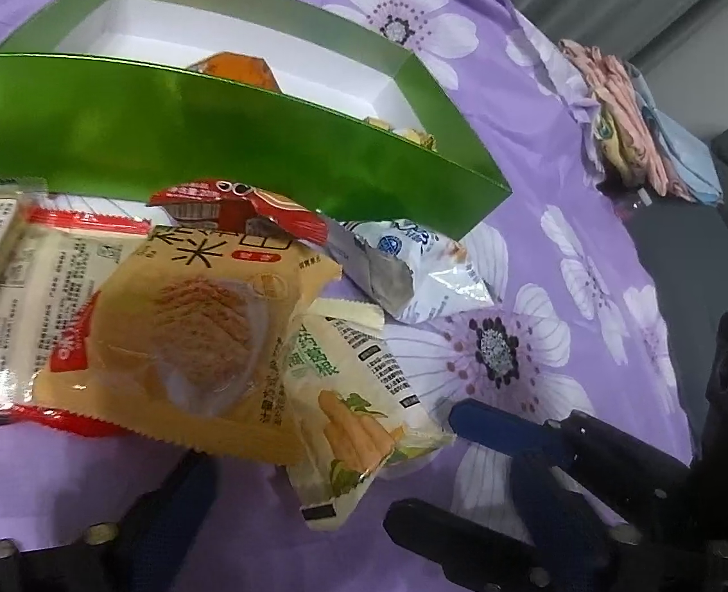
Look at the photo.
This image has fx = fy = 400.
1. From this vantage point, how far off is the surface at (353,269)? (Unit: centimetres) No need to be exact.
19 centimetres.
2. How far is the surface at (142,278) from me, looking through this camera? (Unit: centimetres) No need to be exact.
11 centimetres.
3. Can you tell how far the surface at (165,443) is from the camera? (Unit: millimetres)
112 millimetres.
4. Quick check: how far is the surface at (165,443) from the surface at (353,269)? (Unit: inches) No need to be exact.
5 inches.
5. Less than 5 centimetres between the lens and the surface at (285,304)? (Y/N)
N.
